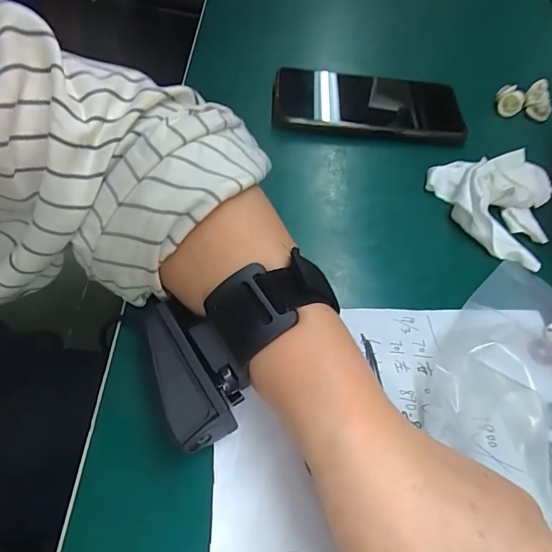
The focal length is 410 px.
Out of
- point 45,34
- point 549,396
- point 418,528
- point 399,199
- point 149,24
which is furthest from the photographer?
point 149,24

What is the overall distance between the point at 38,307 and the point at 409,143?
41.0 centimetres

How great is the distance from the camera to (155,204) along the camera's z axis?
19.2cm

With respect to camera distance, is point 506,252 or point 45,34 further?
point 506,252

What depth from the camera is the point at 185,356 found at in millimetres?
190

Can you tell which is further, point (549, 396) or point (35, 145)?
point (549, 396)

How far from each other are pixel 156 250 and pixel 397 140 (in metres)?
0.25

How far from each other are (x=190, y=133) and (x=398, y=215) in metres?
0.17

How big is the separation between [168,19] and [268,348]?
2.732 feet

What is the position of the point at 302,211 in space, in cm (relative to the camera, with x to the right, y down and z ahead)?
(2.0, -4.8, 30.3)

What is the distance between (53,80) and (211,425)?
0.17 metres

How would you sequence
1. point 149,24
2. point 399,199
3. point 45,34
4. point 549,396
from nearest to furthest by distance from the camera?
1. point 45,34
2. point 549,396
3. point 399,199
4. point 149,24

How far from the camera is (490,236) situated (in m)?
0.28

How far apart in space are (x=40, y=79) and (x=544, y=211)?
337 millimetres

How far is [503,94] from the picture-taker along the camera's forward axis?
374 millimetres

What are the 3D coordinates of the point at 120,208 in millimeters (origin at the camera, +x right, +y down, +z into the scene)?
(-74, -32, 200)

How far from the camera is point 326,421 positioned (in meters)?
0.15

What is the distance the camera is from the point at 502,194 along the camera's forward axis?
30.0 cm

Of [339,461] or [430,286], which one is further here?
[430,286]

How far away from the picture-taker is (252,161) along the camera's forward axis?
0.22 m

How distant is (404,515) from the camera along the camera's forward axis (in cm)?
13.2

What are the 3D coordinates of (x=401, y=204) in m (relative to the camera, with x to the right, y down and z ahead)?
(0.099, -0.056, 0.318)

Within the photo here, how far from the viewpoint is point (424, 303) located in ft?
0.84
